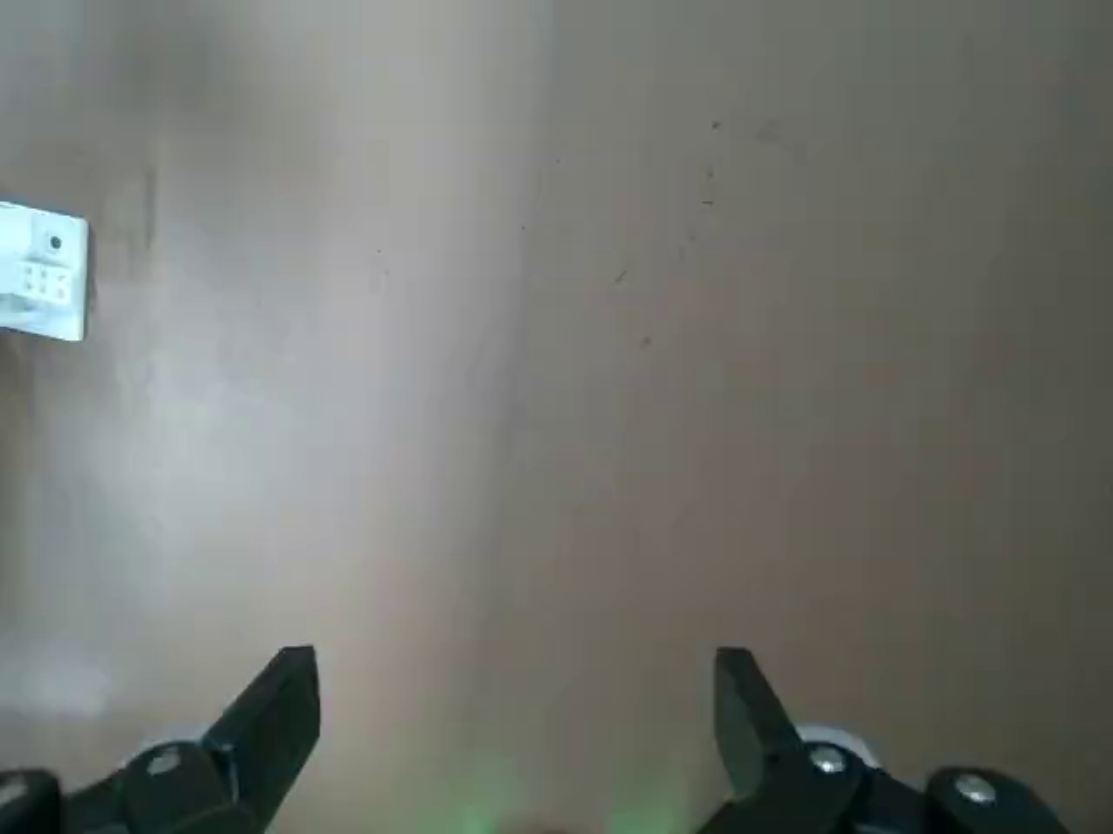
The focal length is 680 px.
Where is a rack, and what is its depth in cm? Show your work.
Position in the image: (44, 268)
Endpoints: (45, 211), (45, 336)
Span in the image = 336 − 211 = 125 px
True span ≈ 10.0 cm
Distance from the camera = focal length × true span ÷ span in the image = 680 × 10.0 ÷ 125 = 54.4 cm
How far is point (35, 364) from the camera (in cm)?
56.1
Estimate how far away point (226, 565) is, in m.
0.603
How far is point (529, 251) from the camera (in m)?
0.533
